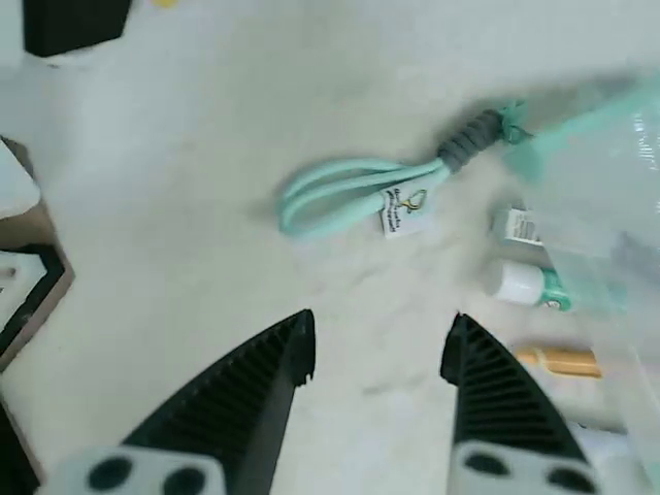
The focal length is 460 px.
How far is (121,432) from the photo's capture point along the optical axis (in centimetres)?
22.9

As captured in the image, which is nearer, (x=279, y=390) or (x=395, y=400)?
(x=279, y=390)

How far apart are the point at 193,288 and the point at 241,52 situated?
0.12 meters

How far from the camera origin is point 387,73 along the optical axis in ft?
0.81

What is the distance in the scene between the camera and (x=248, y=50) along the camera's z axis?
236 mm

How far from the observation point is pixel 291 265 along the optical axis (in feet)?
0.79

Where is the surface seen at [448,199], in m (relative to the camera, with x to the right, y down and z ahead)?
(0.058, -0.026, 0.249)

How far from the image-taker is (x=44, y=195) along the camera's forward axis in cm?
22.4

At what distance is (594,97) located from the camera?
0.26 metres

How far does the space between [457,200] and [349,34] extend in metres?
0.10

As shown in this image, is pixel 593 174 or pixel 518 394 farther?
pixel 593 174

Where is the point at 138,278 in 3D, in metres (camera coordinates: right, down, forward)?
(-0.099, 0.015, 0.229)

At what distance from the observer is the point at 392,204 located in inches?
9.59

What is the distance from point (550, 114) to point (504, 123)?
31 mm

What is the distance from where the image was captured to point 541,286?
23.8cm

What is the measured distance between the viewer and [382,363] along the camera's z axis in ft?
0.81

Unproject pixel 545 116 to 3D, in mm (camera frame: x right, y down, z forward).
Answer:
(113, -73, 257)

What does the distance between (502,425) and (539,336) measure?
188 mm

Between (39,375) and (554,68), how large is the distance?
0.31 metres

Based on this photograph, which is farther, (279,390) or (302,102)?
(302,102)

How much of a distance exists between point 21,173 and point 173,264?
0.245 ft
